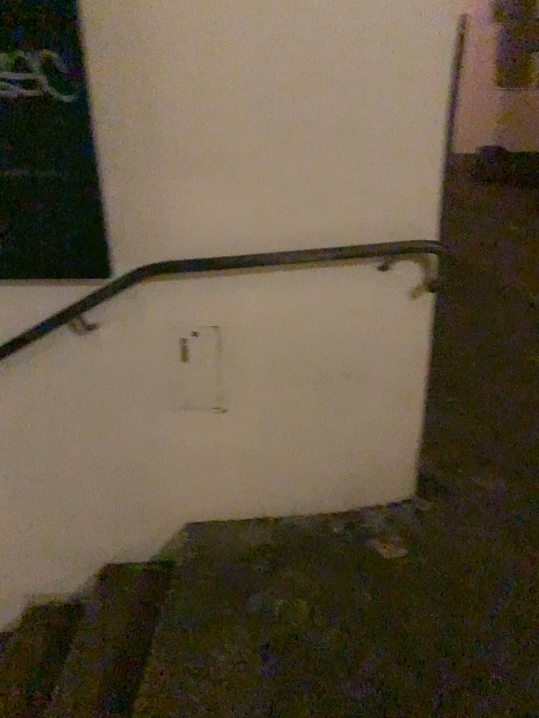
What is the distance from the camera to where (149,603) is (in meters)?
1.80

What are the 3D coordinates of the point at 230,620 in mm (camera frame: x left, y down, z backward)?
(102, 718, -1591)

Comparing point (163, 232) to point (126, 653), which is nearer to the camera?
point (163, 232)

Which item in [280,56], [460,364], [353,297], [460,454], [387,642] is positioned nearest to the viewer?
[280,56]

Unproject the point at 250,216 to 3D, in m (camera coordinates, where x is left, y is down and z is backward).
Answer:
(0.05, -0.35, -1.56)

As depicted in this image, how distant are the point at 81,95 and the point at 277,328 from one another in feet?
2.52

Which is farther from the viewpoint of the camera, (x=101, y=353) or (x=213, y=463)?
(x=213, y=463)

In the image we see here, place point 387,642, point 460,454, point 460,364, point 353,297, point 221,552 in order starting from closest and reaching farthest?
point 387,642
point 353,297
point 221,552
point 460,454
point 460,364

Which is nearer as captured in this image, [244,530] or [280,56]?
[280,56]

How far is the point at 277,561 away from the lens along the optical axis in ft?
5.80

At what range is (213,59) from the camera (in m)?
1.39

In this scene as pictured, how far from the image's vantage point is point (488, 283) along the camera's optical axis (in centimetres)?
388

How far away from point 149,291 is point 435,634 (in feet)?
3.80

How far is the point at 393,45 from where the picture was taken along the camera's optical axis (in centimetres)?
140

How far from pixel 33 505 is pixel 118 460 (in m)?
0.34

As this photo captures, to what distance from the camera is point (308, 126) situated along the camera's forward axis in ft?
4.79

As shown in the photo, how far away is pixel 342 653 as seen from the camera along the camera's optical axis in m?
1.47

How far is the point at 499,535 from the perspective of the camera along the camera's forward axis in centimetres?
177

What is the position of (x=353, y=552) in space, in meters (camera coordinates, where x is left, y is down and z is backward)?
(-0.25, 0.60, -1.77)

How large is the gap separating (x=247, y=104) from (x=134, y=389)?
0.85 m

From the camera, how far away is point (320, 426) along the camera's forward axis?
6.01 ft

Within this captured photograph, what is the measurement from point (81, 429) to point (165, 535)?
467 mm

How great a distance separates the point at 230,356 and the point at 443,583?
86 centimetres
